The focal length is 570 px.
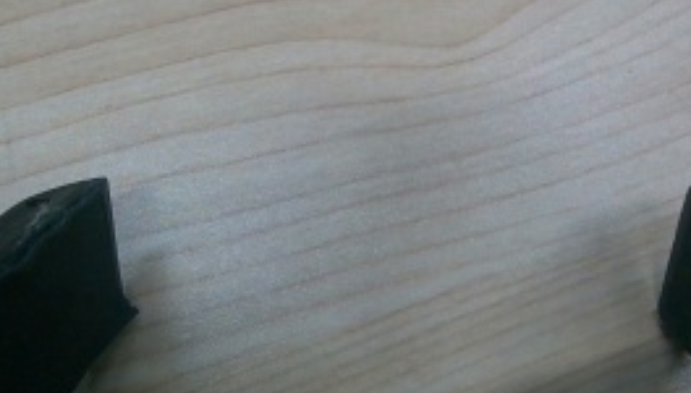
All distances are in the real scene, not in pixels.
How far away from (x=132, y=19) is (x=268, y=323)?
72 millimetres

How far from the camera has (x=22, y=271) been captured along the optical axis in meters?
0.063

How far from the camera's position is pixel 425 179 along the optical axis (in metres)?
0.107

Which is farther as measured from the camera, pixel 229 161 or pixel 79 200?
pixel 229 161

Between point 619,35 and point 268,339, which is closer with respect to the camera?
point 268,339

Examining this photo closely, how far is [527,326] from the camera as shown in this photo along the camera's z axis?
0.317 ft

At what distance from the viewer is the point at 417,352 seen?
94mm

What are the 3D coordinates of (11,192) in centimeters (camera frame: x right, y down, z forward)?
(-6.2, -0.1, 10.4)

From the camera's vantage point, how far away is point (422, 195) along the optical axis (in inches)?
4.15

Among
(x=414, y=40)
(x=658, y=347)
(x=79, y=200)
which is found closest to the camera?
(x=79, y=200)

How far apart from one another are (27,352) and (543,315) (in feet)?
0.254

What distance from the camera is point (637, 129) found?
11.2 centimetres

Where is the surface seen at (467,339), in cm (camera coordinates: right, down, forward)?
(2.0, 2.4, 9.5)

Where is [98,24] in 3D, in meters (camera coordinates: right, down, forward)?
(-0.053, -0.037, 0.119)

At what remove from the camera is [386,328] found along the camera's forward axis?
0.314 feet

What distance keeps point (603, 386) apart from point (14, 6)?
138 mm

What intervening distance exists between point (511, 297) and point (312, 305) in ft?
0.112

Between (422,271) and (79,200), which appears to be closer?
(79,200)

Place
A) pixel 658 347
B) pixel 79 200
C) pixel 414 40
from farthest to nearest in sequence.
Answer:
1. pixel 414 40
2. pixel 658 347
3. pixel 79 200

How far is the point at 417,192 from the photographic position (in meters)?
0.106

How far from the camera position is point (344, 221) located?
0.103m

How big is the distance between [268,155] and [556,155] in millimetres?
55
